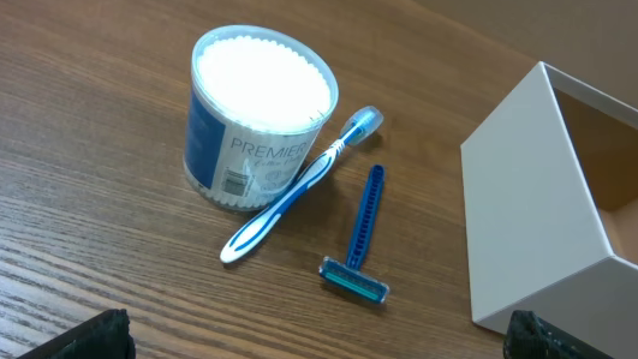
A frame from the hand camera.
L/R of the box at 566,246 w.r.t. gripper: right
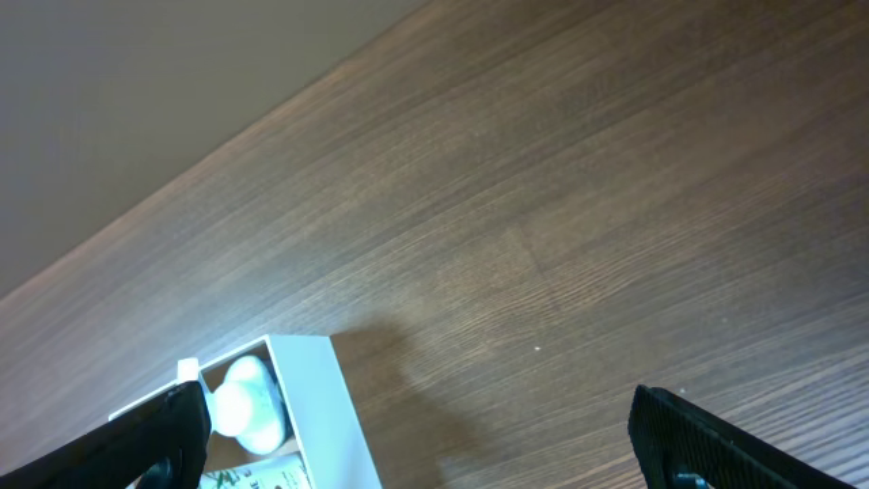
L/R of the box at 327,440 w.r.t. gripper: left
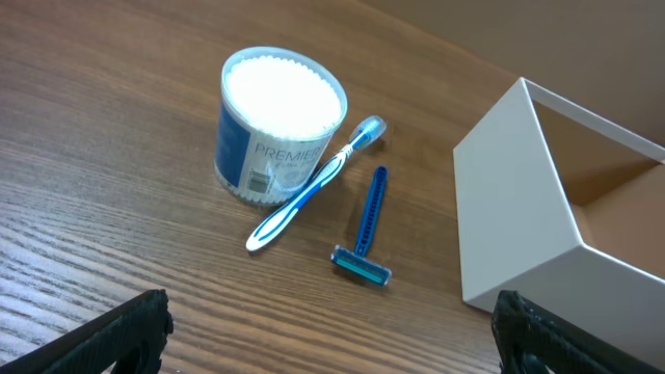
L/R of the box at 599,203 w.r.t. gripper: right
